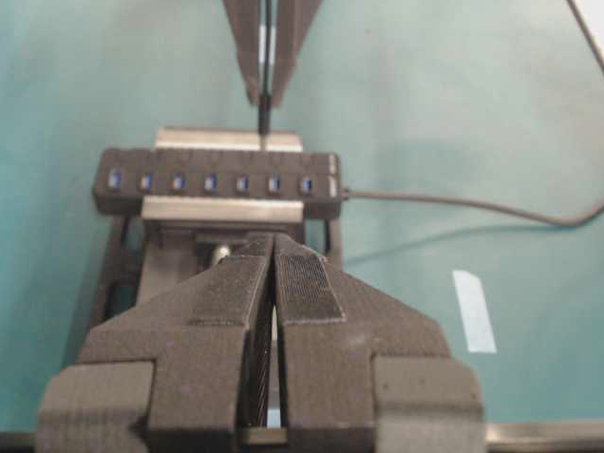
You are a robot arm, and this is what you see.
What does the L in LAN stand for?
Local

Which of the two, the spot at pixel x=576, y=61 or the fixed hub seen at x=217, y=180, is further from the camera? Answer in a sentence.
Given the spot at pixel x=576, y=61 and the fixed hub seen at x=217, y=180, the farther one from the lens is the spot at pixel x=576, y=61.

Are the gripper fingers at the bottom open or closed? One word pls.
Closed

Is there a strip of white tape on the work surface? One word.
Yes

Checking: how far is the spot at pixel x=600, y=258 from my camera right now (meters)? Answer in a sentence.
The distance between the camera and the spot at pixel x=600, y=258 comes out to 0.419 m.

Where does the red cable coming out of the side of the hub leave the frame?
The cable from the hub isn't red, it's dark grey or black, and it leaves at the right edge.

